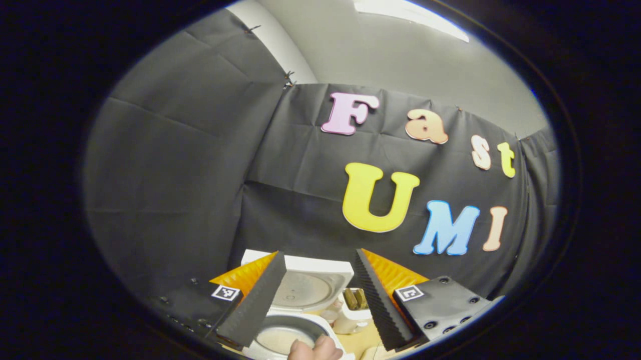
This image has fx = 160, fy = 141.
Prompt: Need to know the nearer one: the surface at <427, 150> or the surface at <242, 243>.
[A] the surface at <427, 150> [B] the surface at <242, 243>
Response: A

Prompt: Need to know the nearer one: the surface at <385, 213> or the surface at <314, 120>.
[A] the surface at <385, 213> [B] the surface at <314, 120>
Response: A

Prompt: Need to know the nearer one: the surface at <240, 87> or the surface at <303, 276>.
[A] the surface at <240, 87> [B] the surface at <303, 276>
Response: B

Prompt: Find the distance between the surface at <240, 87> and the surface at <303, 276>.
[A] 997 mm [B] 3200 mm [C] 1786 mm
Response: A

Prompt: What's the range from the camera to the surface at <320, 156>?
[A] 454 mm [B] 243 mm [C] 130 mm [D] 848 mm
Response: D

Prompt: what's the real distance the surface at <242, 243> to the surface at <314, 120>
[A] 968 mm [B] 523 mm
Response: A

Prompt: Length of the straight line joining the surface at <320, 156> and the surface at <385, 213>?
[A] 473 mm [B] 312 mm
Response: A

